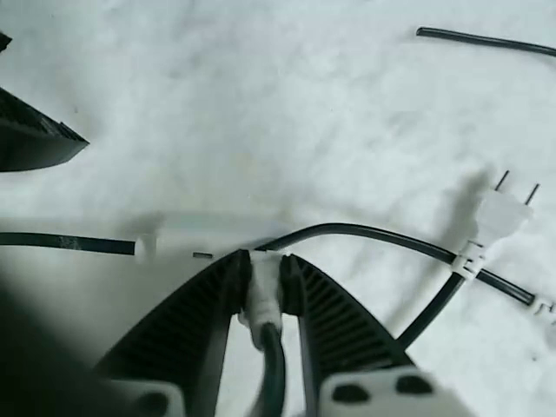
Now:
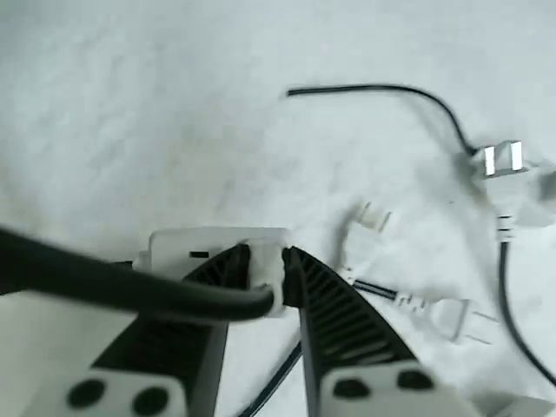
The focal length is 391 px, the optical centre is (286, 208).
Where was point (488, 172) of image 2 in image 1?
out of view
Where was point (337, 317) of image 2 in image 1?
on the gripper
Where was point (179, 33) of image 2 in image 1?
out of view
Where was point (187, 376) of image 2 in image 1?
on the gripper
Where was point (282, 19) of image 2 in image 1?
out of view
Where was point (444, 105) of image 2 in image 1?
out of view
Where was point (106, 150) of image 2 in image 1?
out of view
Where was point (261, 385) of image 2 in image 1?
hidden
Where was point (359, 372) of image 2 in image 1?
on the gripper
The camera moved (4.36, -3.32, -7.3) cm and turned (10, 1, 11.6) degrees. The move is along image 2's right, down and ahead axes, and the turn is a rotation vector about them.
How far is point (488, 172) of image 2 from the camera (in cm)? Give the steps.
Match in image 1: out of view, so can't triangulate
Estimated depth ≈ 22.2 cm
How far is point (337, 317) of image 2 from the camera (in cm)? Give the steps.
Match in image 1: it moves with the camera, so can't triangulate
Estimated depth ≈ 10.1 cm
